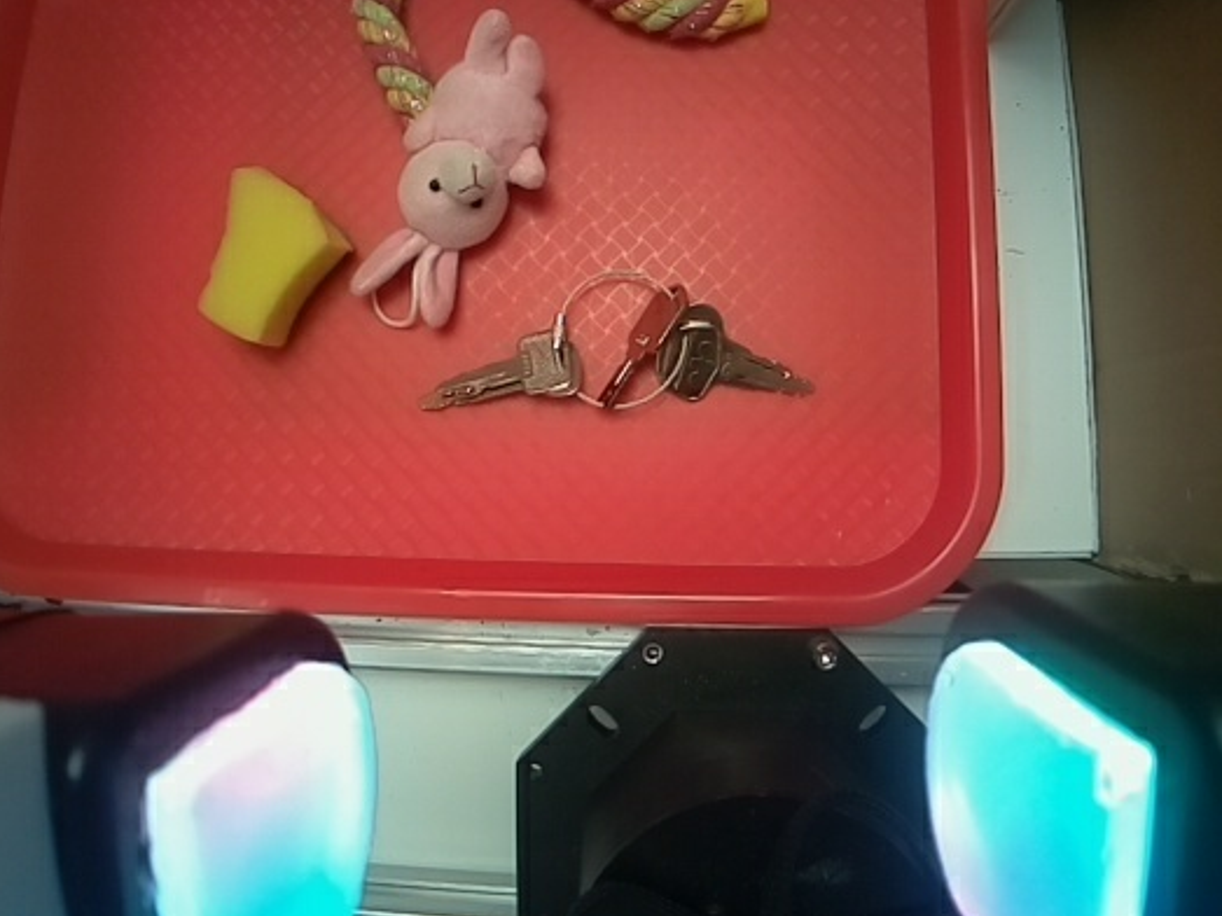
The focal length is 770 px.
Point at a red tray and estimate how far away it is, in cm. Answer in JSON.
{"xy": [849, 489], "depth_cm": 32.0}
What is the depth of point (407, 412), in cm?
32.3
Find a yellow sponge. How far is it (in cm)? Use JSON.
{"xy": [272, 253], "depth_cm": 31.2}
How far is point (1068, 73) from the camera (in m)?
0.35
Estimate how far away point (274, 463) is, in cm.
32.1
